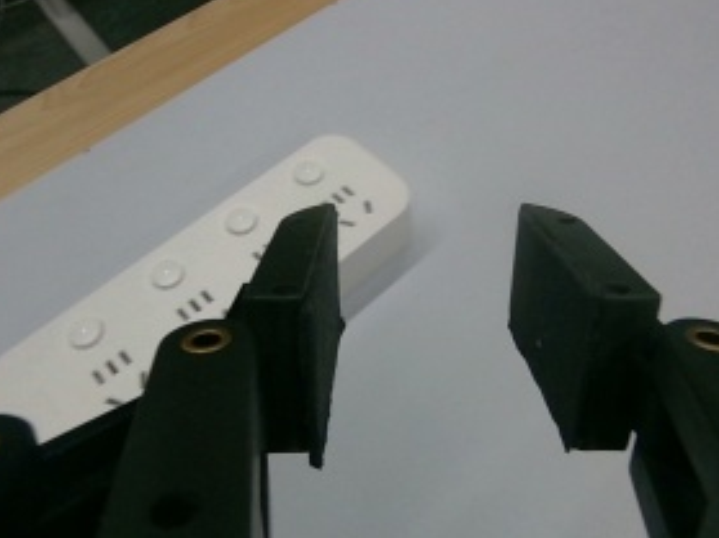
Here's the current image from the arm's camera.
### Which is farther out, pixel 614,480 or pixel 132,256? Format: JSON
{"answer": "pixel 132,256"}

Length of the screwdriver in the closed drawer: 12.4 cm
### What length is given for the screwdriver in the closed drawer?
The screwdriver's length is given as 12.4 cm.

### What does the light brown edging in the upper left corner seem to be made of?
It seems to be made of wood or a wood-look material.

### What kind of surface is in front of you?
A plain, pale grey tabletop

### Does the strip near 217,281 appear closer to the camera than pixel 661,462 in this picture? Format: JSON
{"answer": false}

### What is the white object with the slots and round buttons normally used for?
Plugging in electrical devices

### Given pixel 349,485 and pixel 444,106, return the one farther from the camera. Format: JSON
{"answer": "pixel 444,106"}

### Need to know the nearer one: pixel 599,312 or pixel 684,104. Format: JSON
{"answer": "pixel 599,312"}

